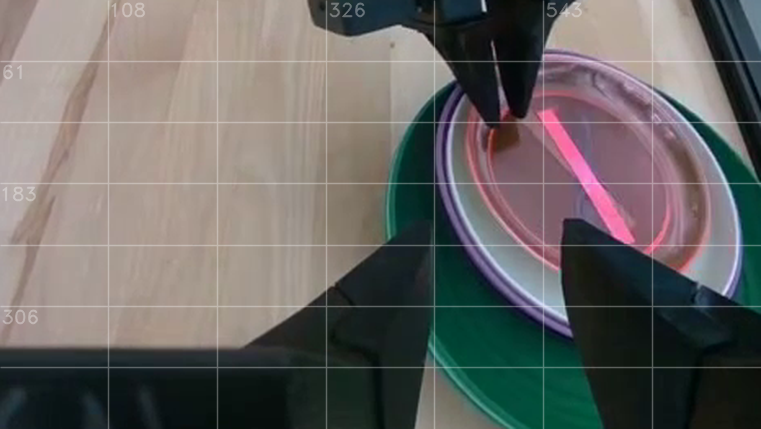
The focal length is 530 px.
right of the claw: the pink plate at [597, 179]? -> yes
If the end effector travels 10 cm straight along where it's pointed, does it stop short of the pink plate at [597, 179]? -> yes
